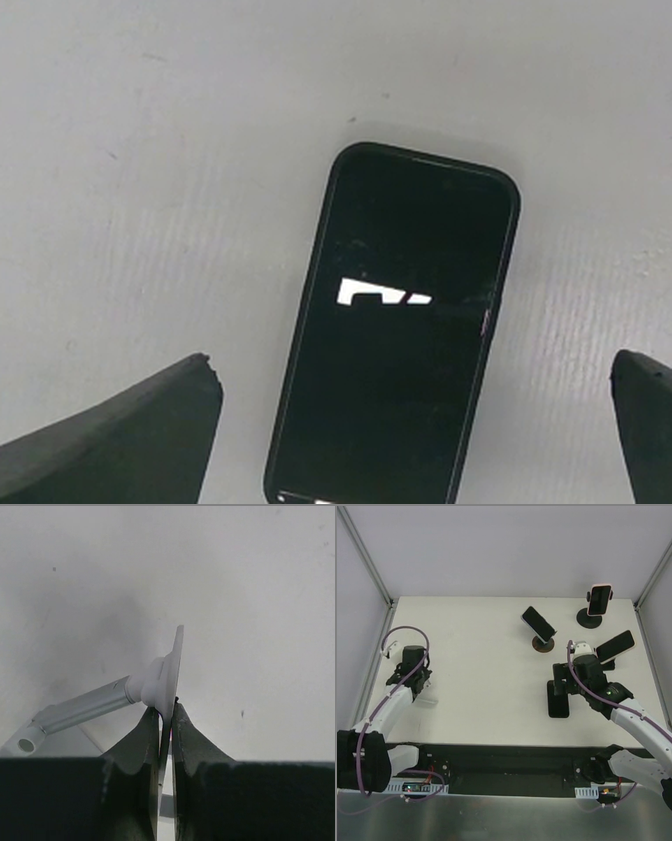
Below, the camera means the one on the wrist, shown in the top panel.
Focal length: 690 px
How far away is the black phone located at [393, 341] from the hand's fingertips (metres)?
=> 0.117 metres
